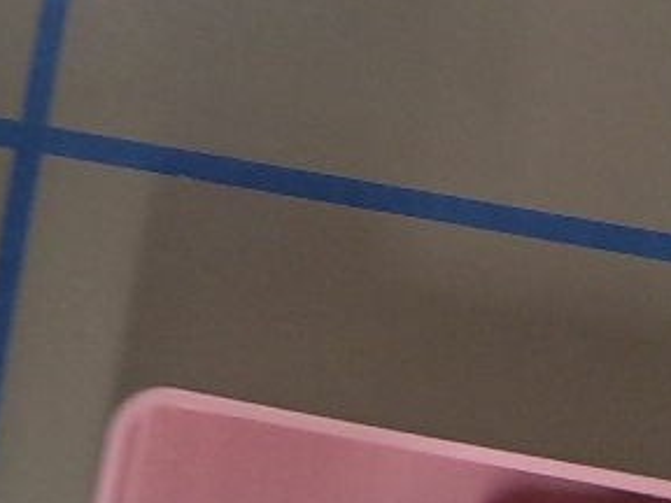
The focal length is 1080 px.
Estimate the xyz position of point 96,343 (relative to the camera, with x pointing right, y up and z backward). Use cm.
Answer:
(-8.5, -3.3, -38.0)

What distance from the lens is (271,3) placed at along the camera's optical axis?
0.396 meters

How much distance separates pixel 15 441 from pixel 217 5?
174 millimetres

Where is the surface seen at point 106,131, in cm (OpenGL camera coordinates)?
(-8.3, 4.3, -38.3)

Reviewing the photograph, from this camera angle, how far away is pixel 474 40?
16.15 inches

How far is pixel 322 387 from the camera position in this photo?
15.53 inches

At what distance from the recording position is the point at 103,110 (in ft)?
1.257

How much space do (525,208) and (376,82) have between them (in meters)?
0.072

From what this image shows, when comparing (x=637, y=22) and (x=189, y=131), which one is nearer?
(x=189, y=131)

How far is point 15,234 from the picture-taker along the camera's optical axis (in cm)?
37.6

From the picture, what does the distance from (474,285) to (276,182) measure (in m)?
0.081

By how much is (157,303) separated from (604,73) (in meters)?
0.188

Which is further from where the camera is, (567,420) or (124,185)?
(567,420)

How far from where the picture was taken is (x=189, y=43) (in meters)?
0.390

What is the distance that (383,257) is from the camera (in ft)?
1.314

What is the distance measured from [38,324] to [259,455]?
3.58 inches

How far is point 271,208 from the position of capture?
393 millimetres

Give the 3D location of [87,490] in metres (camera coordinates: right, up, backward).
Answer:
(-0.087, -0.084, -0.377)

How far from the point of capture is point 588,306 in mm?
415

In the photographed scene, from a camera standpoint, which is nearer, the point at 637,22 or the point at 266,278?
the point at 266,278

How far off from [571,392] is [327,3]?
168mm
